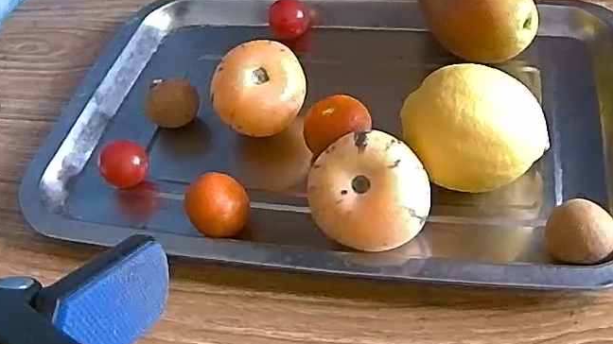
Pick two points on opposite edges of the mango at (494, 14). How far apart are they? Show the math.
True size ≈ 6.3 cm
Edge pixels: (422, 14), (537, 14)
Size in the image = 537 − 422 = 115 px
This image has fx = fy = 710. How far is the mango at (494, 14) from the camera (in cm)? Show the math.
Distance from the camera = focal length × true size ÷ size in the image = 710 × 6.3 ÷ 115 = 38.9 cm
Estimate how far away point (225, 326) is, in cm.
27.0
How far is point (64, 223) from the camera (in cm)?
30.0
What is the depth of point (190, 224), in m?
0.311
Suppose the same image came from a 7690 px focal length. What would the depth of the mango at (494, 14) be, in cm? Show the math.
Distance from the camera = focal length × true size ÷ size in the image = 7690 × 6.3 ÷ 115 = 421.3 cm
